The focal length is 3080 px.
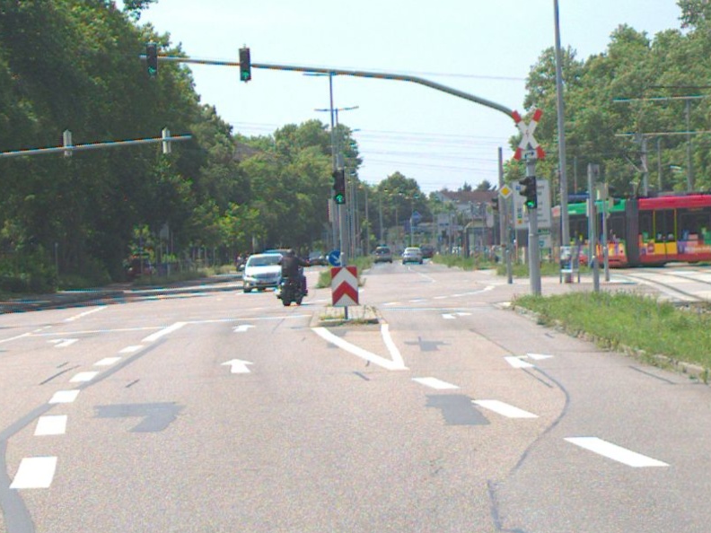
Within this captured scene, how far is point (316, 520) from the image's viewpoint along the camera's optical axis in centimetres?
1754

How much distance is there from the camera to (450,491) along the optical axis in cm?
1920

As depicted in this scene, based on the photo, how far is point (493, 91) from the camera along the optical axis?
250 ft

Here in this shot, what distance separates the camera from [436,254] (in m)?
59.2

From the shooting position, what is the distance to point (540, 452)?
73.1ft

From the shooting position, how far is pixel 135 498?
19012 millimetres

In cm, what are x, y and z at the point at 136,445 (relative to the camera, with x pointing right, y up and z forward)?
(-171, -139, 2396)

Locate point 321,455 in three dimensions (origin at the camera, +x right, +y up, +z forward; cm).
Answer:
(-25, -137, 2248)

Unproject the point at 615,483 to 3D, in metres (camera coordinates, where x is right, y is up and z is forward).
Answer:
(1.64, -1.36, 19.39)

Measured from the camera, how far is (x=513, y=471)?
20543mm

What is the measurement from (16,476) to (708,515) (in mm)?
5984

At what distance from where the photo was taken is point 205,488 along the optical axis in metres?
19.8

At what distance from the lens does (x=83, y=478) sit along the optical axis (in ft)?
67.9
